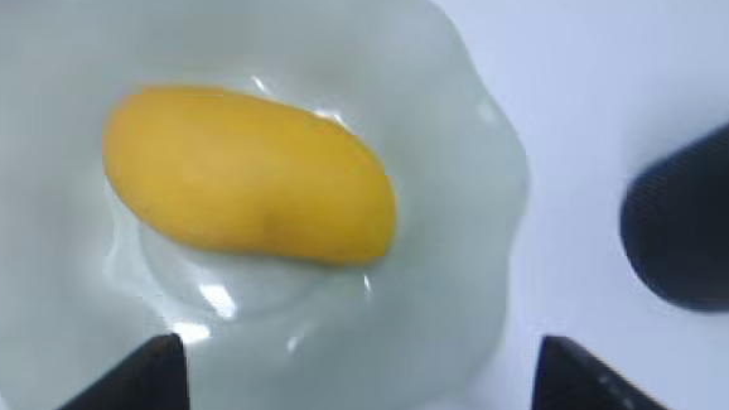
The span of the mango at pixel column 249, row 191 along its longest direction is 0.107m.
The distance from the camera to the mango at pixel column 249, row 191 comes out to 0.215m.
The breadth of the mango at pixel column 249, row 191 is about 0.059m.
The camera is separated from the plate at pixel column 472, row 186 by 0.239m.
